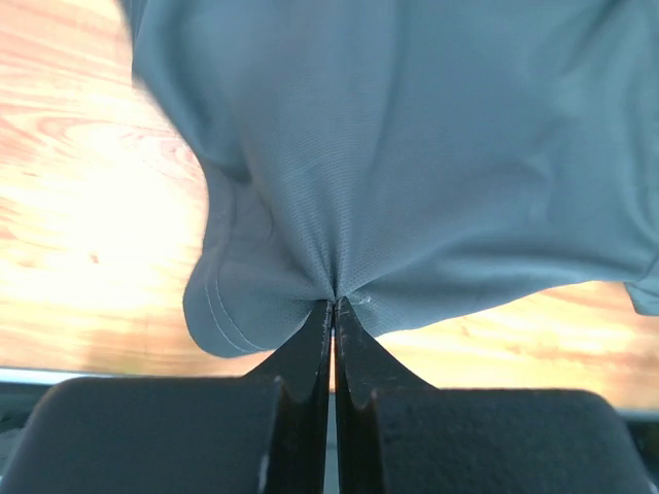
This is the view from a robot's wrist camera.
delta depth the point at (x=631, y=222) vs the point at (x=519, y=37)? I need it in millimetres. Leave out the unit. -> 82
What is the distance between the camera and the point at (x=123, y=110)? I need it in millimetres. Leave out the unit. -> 239
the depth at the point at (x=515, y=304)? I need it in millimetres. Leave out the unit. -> 379
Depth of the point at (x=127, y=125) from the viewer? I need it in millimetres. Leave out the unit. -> 242
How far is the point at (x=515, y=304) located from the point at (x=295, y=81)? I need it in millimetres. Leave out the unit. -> 284
